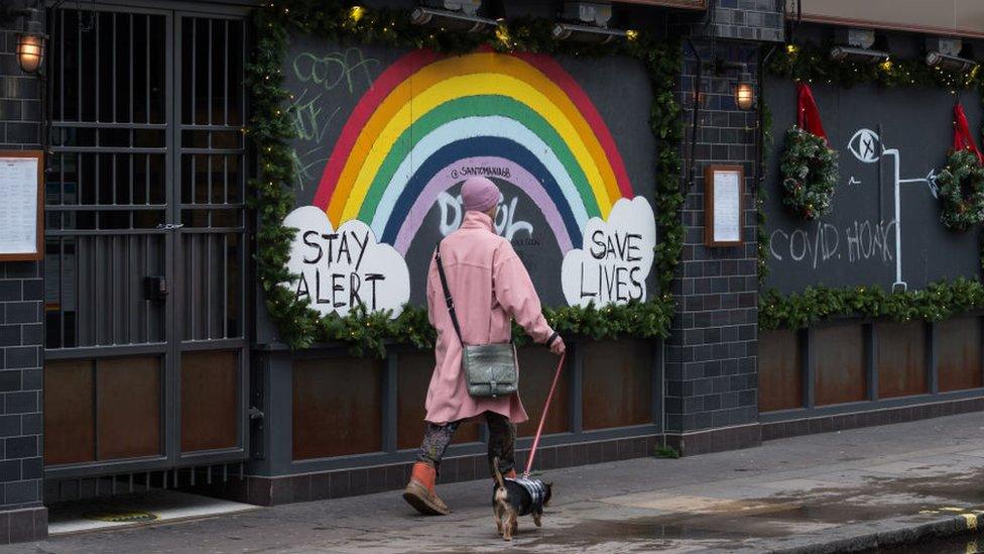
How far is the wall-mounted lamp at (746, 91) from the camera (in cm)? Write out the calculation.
Edges: (742, 77), (746, 110)
Actual span ≈ 26.6 cm
Span in the image = √((746 - 742)² + (110 - 77)²) = 33 px
Focal length ≈ 1790 px
Distance = focal length × actual span / span in the image = 1790 × 26.6 / 33 = 1442.8 cm
